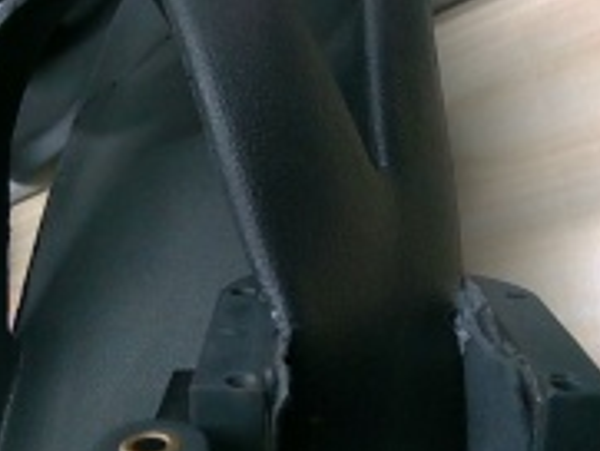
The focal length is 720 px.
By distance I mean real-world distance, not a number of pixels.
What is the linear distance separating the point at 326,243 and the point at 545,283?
0.274 ft

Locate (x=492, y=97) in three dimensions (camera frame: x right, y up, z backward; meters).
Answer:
(0.053, 0.035, -0.202)

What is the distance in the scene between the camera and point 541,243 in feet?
0.537

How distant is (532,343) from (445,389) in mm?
18

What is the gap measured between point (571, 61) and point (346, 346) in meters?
0.136

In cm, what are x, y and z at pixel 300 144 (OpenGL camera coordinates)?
(0.0, 1.0, -9.3)

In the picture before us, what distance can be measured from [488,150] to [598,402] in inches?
5.01

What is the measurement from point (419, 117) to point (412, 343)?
0.162ft

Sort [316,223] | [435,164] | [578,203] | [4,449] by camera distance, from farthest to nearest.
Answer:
[4,449] > [578,203] > [435,164] > [316,223]

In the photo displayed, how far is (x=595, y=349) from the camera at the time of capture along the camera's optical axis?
0.461ft

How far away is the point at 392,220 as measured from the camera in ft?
0.334

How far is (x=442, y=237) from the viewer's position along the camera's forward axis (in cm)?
11.5

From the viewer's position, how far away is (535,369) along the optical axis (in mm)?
76

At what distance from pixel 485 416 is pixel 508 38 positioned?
0.152m

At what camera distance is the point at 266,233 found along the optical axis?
8.7 centimetres

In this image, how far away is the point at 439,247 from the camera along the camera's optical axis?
11.1 centimetres

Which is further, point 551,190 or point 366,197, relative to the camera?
point 551,190

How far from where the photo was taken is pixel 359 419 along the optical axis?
0.282ft

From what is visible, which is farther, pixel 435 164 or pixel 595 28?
pixel 595 28

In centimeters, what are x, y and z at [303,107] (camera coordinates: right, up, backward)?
(0.0, 1.5, -9.6)

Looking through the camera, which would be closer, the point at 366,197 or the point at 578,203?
the point at 366,197

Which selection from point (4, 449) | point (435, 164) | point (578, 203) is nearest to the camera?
point (435, 164)

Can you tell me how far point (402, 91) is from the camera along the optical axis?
128 mm
